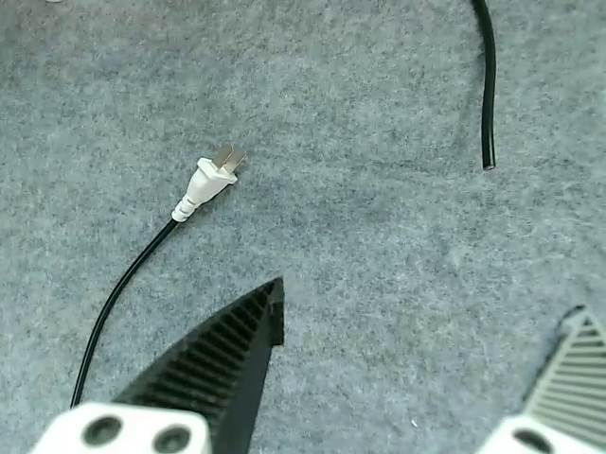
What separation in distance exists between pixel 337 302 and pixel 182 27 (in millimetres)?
186

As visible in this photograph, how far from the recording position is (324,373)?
0.200m

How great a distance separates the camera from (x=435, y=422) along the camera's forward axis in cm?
18.2

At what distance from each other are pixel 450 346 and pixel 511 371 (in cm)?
2.5

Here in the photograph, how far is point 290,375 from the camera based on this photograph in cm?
20.5

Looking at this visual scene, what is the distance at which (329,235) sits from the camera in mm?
209

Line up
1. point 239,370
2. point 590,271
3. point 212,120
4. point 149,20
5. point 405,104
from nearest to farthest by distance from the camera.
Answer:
point 239,370, point 590,271, point 405,104, point 212,120, point 149,20

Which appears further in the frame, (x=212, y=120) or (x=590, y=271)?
(x=212, y=120)

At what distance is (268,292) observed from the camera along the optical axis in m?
0.126

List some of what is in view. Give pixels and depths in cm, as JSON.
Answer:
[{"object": "grey carpet", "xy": [397, 143], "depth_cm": 20.5}]

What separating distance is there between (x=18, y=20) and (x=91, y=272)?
7.81 inches

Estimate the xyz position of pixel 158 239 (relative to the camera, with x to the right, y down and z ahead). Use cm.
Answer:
(-7.9, 0.7, 23.5)

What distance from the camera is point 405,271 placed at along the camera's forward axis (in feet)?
0.641

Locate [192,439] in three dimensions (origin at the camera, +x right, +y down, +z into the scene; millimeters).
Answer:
(-18, 35, 72)

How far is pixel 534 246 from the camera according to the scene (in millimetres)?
180

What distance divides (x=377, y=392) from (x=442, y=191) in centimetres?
9.6

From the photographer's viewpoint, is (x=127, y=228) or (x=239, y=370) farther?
(x=127, y=228)

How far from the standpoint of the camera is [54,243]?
0.860 ft
